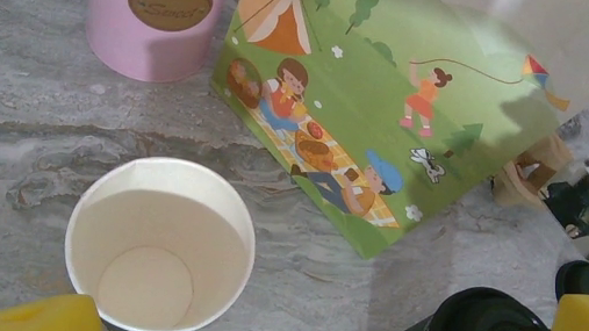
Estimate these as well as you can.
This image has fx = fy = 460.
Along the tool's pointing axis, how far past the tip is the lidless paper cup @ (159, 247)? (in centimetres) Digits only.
18.5
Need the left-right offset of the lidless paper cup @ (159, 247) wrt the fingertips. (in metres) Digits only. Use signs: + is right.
-0.114
